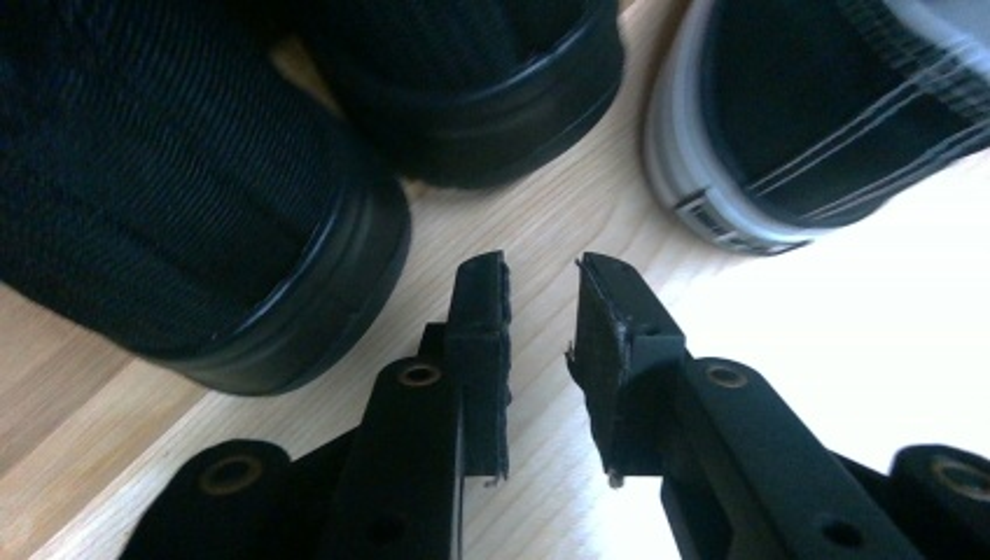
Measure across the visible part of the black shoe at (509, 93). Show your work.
True size ≈ 7.5 cm
Edge pixels: (337, 93), (612, 93)
Apparent size = 612 - 337 = 275 px
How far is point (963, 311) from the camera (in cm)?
15.3
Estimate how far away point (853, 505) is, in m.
0.050
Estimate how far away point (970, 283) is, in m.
0.155
